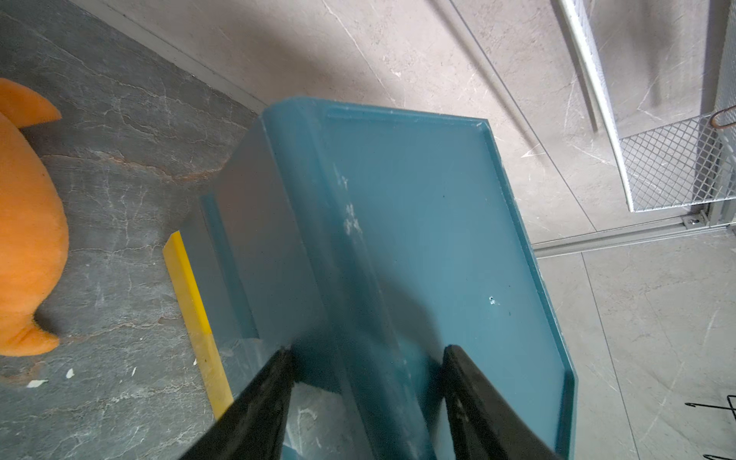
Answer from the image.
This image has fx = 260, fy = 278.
<question>Out of point (666, 431) and point (318, 111), which one is the farther away? Answer in a sentence.</question>
<answer>Between point (666, 431) and point (318, 111), the greater distance from the camera belongs to point (666, 431).</answer>
<question>depth from camera for point (434, 426)
Answer in a sentence.</question>
<answer>The distance from the camera to point (434, 426) is 0.089 meters.</answer>
<question>what is distance of point (317, 106) to the camera
Answer in a sentence.</question>
<answer>The distance from the camera to point (317, 106) is 0.086 meters.</answer>
<question>How far away does point (644, 390) sit from the point where this was shot? Answer in a sentence.</question>
<answer>The distance between the camera and point (644, 390) comes out to 0.565 meters.</answer>
<question>Would you say point (513, 324) lies more than 0.24 meters from where the camera is?</question>
<answer>No.</answer>
<question>depth of point (131, 20)
Answer in a sentence.</question>
<answer>Relative to the camera, point (131, 20) sits at a depth of 0.252 meters.</answer>
